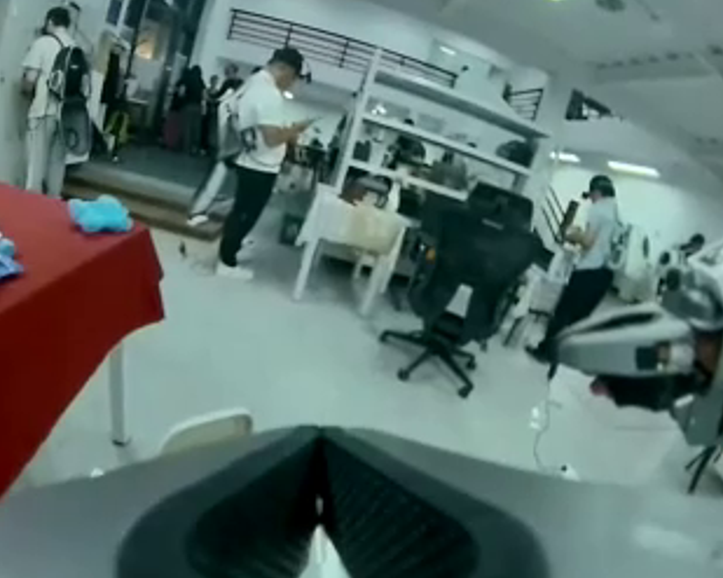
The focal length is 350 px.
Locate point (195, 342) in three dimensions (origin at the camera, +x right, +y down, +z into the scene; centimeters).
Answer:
(-83.4, 28.6, 166.2)

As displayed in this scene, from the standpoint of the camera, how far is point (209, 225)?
3053 mm

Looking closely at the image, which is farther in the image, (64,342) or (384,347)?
(384,347)

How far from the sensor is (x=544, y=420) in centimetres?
211.4

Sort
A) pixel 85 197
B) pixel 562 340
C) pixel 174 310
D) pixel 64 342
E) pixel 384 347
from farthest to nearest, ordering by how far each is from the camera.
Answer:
1. pixel 85 197
2. pixel 384 347
3. pixel 174 310
4. pixel 64 342
5. pixel 562 340

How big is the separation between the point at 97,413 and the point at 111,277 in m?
0.771

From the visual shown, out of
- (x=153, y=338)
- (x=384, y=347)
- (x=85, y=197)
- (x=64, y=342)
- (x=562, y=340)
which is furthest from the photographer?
(x=85, y=197)

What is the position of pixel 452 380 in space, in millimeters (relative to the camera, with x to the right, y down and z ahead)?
(581, 579, 2221)

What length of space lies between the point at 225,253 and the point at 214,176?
57.5cm

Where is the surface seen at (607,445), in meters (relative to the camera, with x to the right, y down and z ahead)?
(1.614, 1.034, 2.043)

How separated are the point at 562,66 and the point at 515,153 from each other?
1.249 meters

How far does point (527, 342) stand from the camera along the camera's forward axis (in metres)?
3.099

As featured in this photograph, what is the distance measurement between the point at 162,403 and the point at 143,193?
2.704 m

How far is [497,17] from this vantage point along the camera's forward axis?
3.038 metres

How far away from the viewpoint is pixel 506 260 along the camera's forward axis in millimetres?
1697

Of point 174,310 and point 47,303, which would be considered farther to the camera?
point 174,310

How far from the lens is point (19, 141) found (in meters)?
2.032

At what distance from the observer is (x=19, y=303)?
0.380m

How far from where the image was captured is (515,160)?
137.41 inches

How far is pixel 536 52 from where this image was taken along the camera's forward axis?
324.0cm

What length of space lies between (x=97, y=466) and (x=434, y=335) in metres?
1.706

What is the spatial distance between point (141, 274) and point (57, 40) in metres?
2.632

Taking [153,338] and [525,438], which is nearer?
[153,338]
